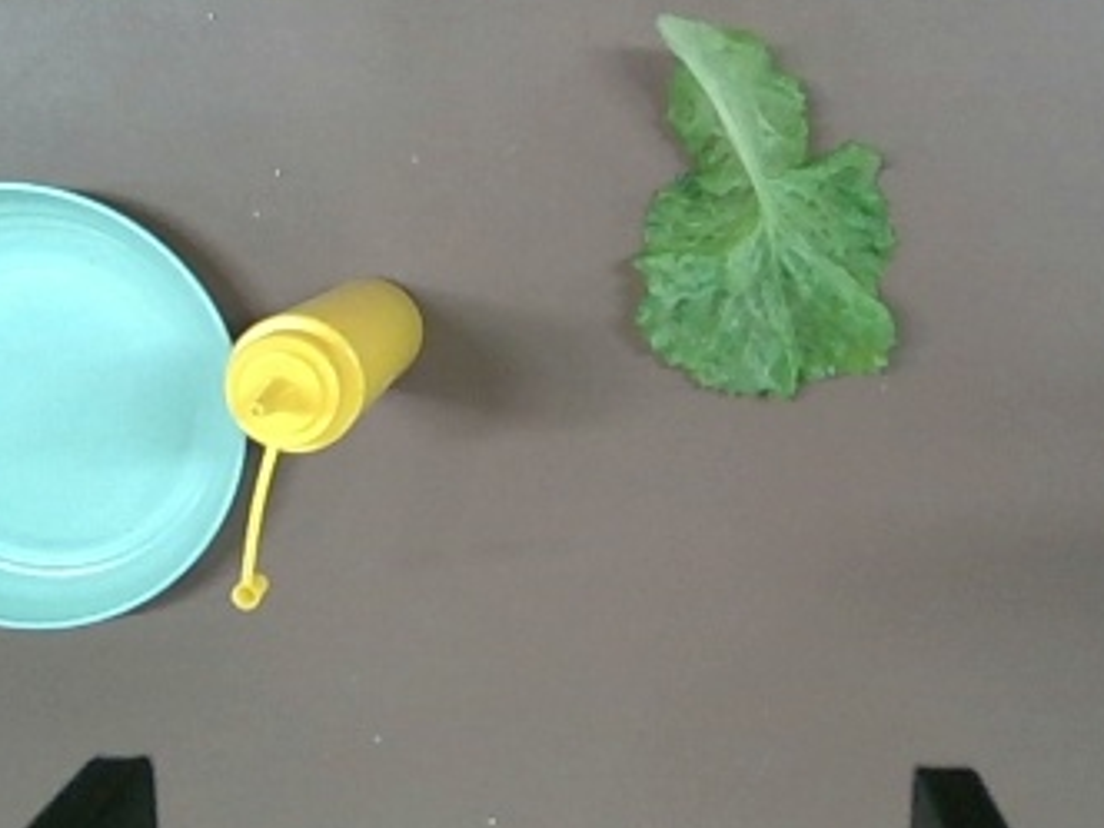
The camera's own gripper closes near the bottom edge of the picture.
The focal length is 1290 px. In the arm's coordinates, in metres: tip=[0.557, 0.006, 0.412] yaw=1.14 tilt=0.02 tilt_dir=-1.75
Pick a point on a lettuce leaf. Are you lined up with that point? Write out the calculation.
Lettuce leaf: pixel (773, 237)
Going straight down, the gripper lands at: (615, 350)
Offset right in the picture ≈ 0.067 m
Offset up in the picture ≈ 0.051 m
Picture right, in the arm's axes = (cos(yaw), sin(yaw)) = (cos(1.14), sin(1.14)) = (0.418, 0.909)
Picture up, in the arm's axes = (-sin(yaw), cos(yaw)) = (-0.909, 0.418)
Move = offset right × picture right + offset up × picture up = 0.067 × (0.418, 0.909) + 0.051 × (-0.909, 0.418) = (-0.018, 0.082) m
Target = tip + move = (0.557, 0.006) + (-0.018, 0.082) = (0.539, 0.088) m
Distance to move = √((-0.018)² + 0.082²) = 0.084 m
Lined up (within 0.02 m)? 0.084 ≥ 0.02, so no
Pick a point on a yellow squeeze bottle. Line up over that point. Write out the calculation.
Yellow squeeze bottle: pixel (324, 357)
Going straight down, the gripper lands at: (615, 350)
Offset right in the picture ≈ -0.092 m
Offset up in the picture ≈ 0.019 m
Picture right, in the arm's axes = (cos(yaw), sin(yaw)) = (cos(1.14), sin(1.14)) = (0.418, 0.909)
Picture up, in the arm's axes = (-sin(yaw), cos(yaw)) = (-0.909, 0.418)
Move = offset right × picture right + offset up × picture up = -0.092 × (0.418, 0.909) + 0.019 × (-0.909, 0.418) = (-0.056, -0.076) m
Target = tip + move = (0.557, 0.006) + (-0.056, -0.076) = (0.501, -0.070) m
Distance to move = √((-0.056)² + (-0.076)²) = 0.094 m
Lined up already (within 0.02 m)? 0.094 ≥ 0.02, so no
